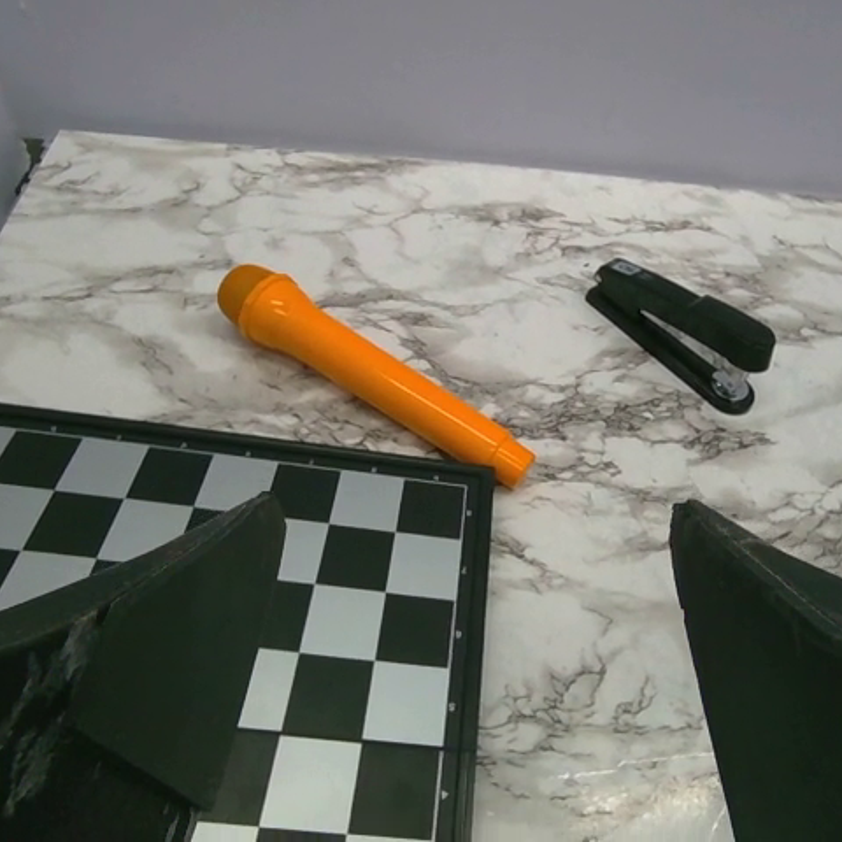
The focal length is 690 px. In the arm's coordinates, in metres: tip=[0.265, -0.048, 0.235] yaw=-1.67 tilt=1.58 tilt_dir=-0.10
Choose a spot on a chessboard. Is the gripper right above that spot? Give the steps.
Chessboard: at (360, 711)
Spot straight below the gripper: (418, 766)
Offset right in the picture ≈ -0.027 m
Offset up in the picture ≈ 0.021 m
Picture right, in the arm's axes = (cos(yaw), sin(yaw)) = (cos(-1.67), sin(-1.67)) = (-0.099, -0.995)
Picture up, in the arm's axes = (-sin(yaw), cos(yaw)) = (0.995, -0.099)
Move = offset right * picture right + offset up * picture up = -0.027 * (-0.099, -0.995) + 0.021 * (0.995, -0.099) = (0.024, 0.025) m
Target = tip + move = (0.265, -0.048) + (0.024, 0.025) = (0.289, -0.023) m
Distance to move = sqrt(0.024^2 + 0.025^2) = 0.035 m
Lined up (within 0.02 m)? 0.035 >= 0.02, so no
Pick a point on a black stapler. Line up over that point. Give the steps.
Black stapler: at (706, 341)
Spot straight below the gripper: (418, 766)
Offset right in the picture ≈ 0.179 m
Offset up in the picture ≈ 0.275 m
Picture right, in the arm's axes = (cos(yaw), sin(yaw)) = (cos(-1.67), sin(-1.67)) = (-0.099, -0.995)
Picture up, in the arm's axes = (-sin(yaw), cos(yaw)) = (0.995, -0.099)
Move = offset right * picture right + offset up * picture up = 0.179 * (-0.099, -0.995) + 0.275 * (0.995, -0.099) = (0.256, -0.205) m
Target = tip + move = (0.265, -0.048) + (0.256, -0.205) = (0.521, -0.253) m
Distance to move = sqrt(0.256^2 + (-0.205)^2) = 0.328 m
Lined up to begin with (within 0.02 m)? 0.328 >= 0.02, so no
